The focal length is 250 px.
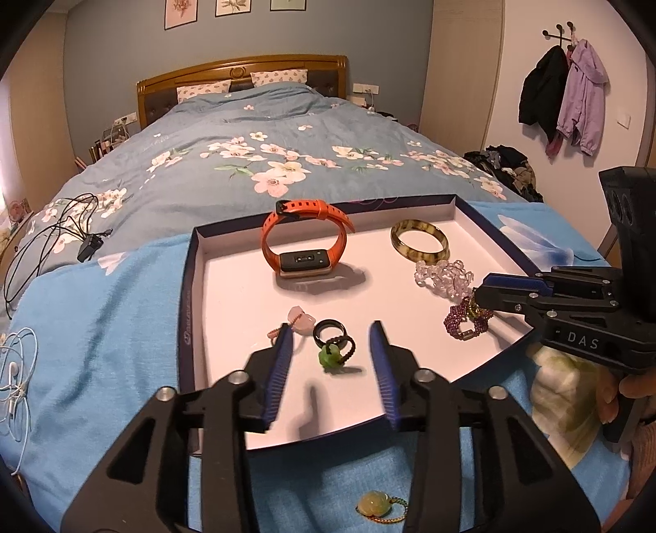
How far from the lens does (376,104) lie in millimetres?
2035

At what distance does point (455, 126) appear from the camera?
70.14 inches

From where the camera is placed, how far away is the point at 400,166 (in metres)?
0.660

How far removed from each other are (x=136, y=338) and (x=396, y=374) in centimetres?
18.3

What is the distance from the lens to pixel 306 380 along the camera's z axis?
142mm

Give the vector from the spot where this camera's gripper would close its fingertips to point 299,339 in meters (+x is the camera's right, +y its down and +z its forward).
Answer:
(-0.020, 0.015, 0.033)

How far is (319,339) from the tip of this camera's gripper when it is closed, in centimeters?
3.5

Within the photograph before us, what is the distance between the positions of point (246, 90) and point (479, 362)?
6.488ft

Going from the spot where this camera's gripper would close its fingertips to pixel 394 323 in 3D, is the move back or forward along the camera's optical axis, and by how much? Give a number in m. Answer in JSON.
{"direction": "forward", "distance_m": 0.046}

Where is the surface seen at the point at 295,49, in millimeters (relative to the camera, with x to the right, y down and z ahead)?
(-292, -1776, 1507)

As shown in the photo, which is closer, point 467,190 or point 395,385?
point 395,385

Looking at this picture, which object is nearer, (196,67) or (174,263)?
(174,263)

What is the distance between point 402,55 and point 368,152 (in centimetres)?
192.6

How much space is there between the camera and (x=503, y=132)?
1.328 metres

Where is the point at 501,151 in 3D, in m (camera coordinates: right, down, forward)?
(1.122, -0.743, 1.260)

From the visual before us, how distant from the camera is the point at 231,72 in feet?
4.735

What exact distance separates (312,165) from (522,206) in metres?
0.457

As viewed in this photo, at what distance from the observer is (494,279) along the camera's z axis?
0.169m

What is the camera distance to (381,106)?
6.745 ft

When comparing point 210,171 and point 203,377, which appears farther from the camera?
point 210,171

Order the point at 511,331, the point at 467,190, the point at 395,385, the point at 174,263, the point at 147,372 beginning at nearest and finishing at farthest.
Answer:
the point at 395,385
the point at 147,372
the point at 511,331
the point at 174,263
the point at 467,190

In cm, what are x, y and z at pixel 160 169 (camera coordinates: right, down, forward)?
(-43.5, -24.4, 50.6)

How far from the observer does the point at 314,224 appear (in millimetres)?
241

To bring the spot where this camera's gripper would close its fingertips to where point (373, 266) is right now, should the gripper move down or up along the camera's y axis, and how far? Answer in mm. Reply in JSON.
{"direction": "up", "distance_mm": 33}

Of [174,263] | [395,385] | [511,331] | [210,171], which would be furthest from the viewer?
[210,171]

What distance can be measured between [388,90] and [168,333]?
257.2 cm

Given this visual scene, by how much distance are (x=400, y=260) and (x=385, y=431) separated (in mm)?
150
